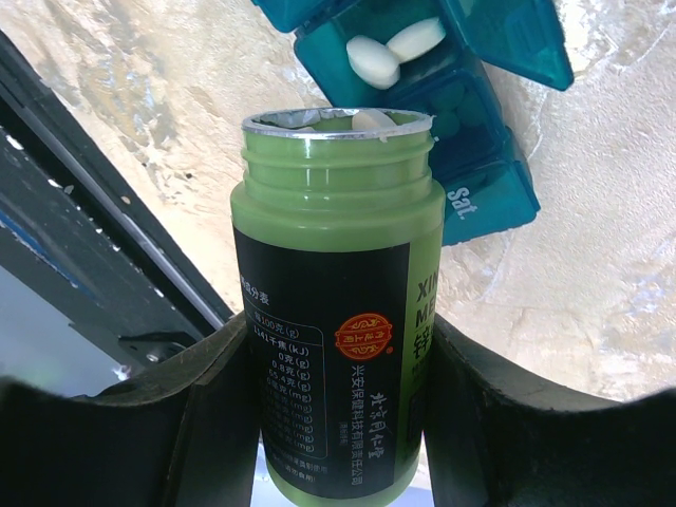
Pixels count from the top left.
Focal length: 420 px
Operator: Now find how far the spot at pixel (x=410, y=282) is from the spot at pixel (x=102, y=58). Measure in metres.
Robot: 0.15
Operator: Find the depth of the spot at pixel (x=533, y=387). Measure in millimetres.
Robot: 74
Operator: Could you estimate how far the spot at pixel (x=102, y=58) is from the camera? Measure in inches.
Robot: 6
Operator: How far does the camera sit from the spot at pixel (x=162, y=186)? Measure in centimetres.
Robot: 20
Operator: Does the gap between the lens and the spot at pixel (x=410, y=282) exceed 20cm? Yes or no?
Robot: No
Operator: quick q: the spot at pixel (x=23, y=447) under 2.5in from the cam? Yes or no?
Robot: Yes
